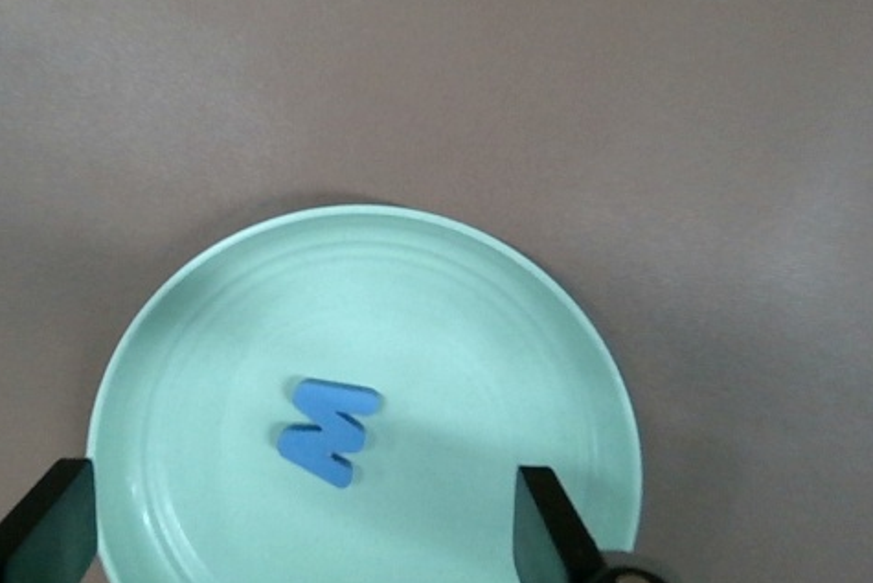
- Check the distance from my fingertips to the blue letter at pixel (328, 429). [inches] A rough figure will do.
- 4 in.
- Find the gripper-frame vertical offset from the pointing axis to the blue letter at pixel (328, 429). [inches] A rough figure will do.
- Down by 1 in.
